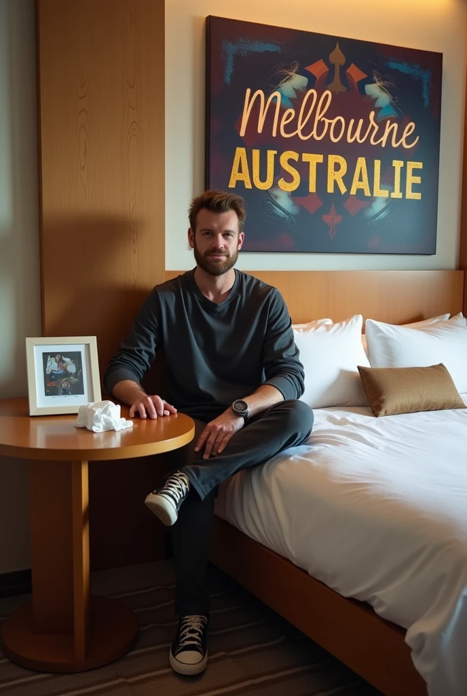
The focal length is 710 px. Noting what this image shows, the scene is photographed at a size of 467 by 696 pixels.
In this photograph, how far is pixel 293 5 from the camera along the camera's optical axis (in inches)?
119

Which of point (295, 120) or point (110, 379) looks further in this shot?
point (295, 120)

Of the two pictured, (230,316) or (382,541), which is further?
(230,316)

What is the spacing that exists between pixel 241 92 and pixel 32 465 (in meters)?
1.75

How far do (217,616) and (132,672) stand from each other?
38 cm

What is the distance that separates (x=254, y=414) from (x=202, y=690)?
809 millimetres

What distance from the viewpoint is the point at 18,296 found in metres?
2.39

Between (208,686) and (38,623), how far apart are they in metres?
0.55

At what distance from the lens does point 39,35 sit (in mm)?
2281

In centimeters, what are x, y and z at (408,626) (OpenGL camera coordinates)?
(37, -59, -151)

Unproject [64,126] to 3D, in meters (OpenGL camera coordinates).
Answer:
(-0.56, 0.74, -2.36)

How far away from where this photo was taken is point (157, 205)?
2568 mm

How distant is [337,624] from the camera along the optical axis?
174 cm

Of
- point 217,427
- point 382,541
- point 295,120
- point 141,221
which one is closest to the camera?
point 382,541

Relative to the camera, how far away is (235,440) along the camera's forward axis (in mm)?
2076

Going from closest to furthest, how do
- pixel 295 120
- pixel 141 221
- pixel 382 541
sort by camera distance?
pixel 382 541
pixel 141 221
pixel 295 120

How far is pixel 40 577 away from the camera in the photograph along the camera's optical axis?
207 cm

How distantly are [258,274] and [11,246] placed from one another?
3.47 ft

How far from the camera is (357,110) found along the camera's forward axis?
10.5 feet

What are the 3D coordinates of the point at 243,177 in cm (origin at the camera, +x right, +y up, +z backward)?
(4, 72, -297)

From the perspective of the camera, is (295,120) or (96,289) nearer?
(96,289)

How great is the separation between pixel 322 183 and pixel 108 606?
197 centimetres

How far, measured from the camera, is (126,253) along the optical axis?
8.30 ft
